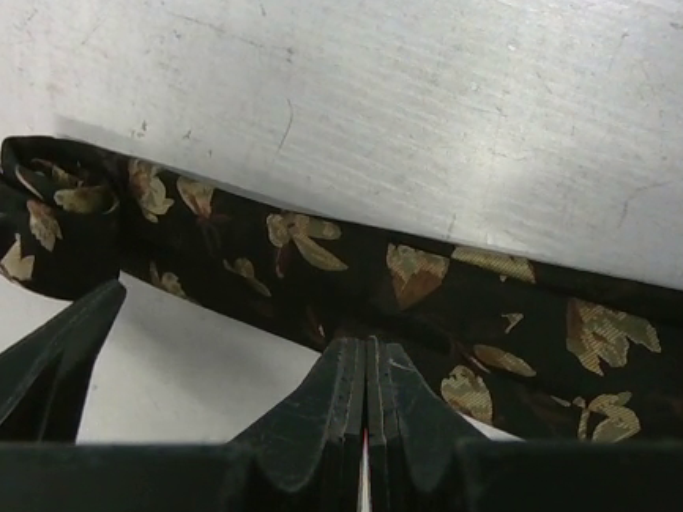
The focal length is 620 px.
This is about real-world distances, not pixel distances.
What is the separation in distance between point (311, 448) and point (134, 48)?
20.9cm

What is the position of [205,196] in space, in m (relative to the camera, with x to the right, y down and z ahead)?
(-0.050, -0.022, 0.232)

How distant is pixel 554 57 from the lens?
0.167 m

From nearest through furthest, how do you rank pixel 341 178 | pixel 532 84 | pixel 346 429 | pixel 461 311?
1. pixel 346 429
2. pixel 532 84
3. pixel 461 311
4. pixel 341 178

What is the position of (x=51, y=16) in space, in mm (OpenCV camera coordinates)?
(-120, -100, 259)

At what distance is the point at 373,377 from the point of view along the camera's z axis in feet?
0.361

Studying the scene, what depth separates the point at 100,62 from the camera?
254 millimetres

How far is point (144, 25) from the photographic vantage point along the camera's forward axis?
236 mm

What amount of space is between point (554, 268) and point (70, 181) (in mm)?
186

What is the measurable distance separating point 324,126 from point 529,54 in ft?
0.238

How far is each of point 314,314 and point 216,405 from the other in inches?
3.60

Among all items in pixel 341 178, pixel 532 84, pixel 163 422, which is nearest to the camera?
pixel 532 84

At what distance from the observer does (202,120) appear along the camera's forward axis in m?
0.237

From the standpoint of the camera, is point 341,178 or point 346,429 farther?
point 341,178

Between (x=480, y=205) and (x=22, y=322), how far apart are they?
27.4cm

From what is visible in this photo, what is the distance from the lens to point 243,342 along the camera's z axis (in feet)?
0.873

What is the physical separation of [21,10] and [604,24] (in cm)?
23.8

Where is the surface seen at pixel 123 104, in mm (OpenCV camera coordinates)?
(-89, -62, 255)

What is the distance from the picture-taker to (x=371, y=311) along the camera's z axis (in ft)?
0.686

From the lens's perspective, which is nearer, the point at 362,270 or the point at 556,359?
the point at 556,359

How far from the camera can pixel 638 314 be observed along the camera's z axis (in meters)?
0.174

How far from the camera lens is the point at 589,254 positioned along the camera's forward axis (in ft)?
0.589

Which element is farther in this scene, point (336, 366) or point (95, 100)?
point (95, 100)
